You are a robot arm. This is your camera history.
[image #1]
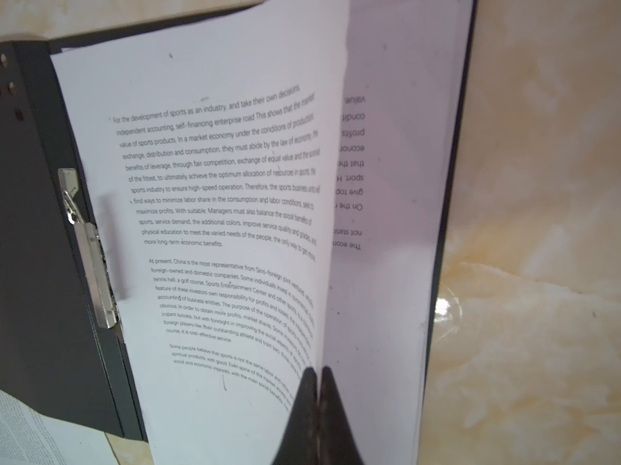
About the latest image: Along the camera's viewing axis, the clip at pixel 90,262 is 16.9 cm out.
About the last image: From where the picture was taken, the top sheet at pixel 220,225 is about 15.7 cm away.
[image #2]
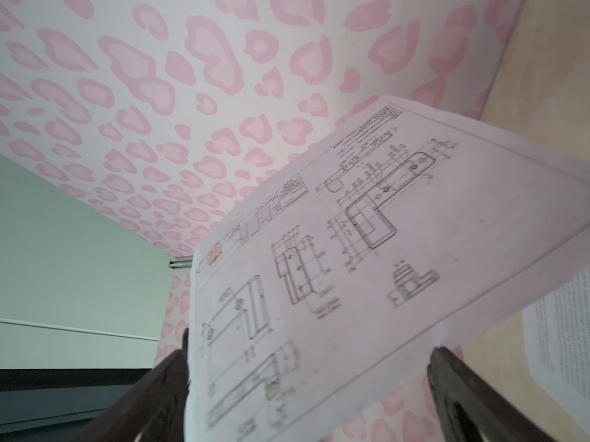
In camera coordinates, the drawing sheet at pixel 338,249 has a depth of 14.1 cm.
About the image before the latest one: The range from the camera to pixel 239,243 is 15.7 cm.
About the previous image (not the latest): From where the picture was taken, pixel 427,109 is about 11.3 cm away.
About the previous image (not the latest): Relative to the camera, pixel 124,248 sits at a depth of 18.4 cm.
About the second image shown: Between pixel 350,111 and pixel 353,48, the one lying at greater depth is pixel 350,111.
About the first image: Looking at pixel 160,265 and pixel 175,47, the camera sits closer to pixel 175,47.
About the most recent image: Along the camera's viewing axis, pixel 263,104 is 40.8 cm out.
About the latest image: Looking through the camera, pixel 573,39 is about 19.0 cm away.
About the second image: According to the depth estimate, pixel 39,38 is 34.4 cm from the camera.
